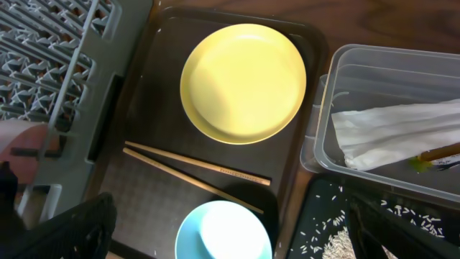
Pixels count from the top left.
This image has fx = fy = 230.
Is the pointing axis of your fingers within 5cm of the yellow plate @ [243, 79]? Answer in JSON.
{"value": true}
I need to know whether the white napkin @ [385, 135] is less than 54cm from the hand's fingertips. Answer in JSON.
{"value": true}
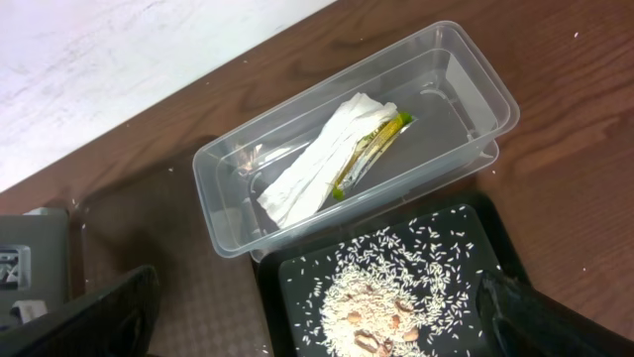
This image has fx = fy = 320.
I need to know whether the white napkin @ [291, 198] is less than 70cm from the hand's fingertips. Answer in JSON.
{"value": true}
